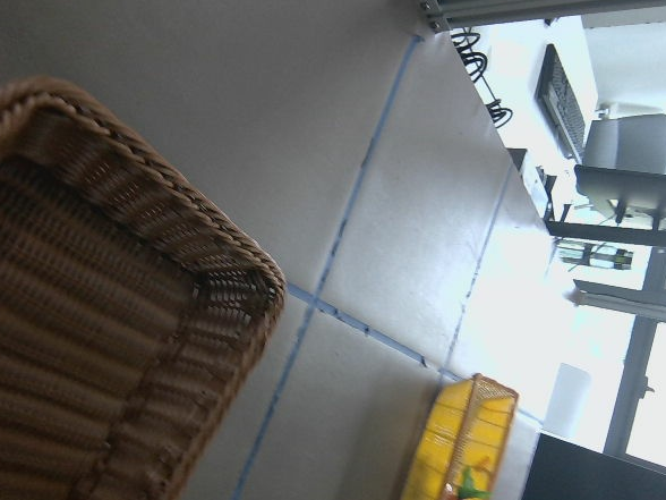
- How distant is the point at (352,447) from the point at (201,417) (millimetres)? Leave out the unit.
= 339
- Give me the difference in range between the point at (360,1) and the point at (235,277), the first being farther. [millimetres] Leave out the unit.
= 130
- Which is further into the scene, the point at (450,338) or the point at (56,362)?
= point at (450,338)
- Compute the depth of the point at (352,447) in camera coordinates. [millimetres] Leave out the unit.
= 671
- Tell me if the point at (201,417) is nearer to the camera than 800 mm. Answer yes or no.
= Yes
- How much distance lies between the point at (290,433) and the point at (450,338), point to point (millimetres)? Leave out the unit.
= 386
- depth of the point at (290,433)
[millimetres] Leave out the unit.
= 563
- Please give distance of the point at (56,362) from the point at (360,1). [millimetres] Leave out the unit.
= 439
